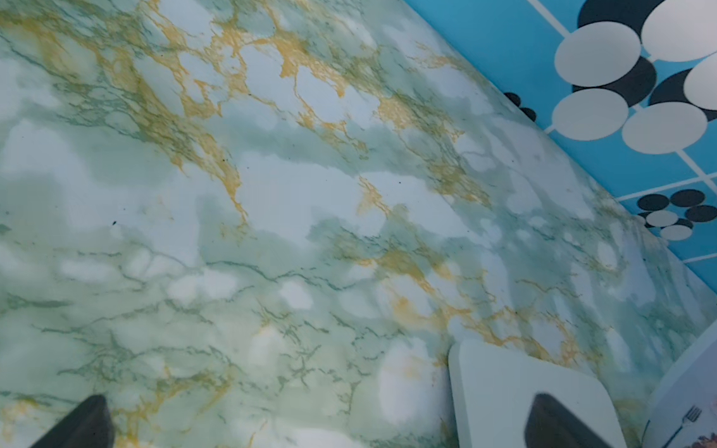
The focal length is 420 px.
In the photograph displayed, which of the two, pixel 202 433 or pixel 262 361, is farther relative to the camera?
pixel 262 361

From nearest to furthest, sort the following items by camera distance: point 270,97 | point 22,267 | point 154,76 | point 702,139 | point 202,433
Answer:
point 22,267 → point 202,433 → point 154,76 → point 270,97 → point 702,139

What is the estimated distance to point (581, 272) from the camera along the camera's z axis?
376 millimetres

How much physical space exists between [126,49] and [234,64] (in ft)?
0.18

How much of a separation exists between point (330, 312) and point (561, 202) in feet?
0.85

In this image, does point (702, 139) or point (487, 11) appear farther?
point (702, 139)

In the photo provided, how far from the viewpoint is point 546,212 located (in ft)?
1.22

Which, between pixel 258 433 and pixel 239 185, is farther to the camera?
pixel 239 185

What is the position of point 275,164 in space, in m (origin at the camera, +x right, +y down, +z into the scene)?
(-0.044, -0.030, 0.220)

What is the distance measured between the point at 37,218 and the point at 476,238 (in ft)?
0.84

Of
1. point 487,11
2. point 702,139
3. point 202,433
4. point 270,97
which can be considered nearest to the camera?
point 202,433

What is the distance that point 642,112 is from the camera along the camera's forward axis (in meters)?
0.37

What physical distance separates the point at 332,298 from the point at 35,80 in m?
0.16

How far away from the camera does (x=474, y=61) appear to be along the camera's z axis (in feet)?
1.20

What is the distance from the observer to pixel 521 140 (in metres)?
0.38

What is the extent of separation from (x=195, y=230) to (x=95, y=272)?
0.04 meters

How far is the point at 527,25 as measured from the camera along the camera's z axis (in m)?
0.34

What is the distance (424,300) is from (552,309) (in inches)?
4.99

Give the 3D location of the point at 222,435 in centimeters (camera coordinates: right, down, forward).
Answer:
(-5.5, 7.9, 17.4)

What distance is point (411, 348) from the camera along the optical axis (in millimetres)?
246

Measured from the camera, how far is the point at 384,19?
0.32 m

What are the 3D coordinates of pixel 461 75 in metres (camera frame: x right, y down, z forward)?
(0.084, -0.117, 0.356)

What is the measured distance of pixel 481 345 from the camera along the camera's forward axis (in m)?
0.28
